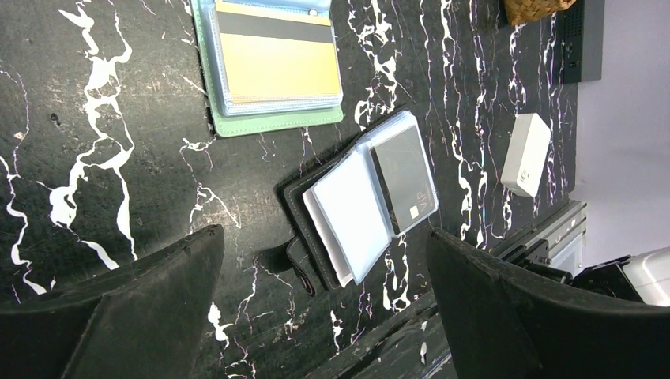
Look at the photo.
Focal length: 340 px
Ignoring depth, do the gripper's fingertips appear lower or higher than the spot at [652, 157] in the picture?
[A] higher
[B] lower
B

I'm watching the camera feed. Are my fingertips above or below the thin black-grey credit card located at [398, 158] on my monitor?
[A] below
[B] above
A

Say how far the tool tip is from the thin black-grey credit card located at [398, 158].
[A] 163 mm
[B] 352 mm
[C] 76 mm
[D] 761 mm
A

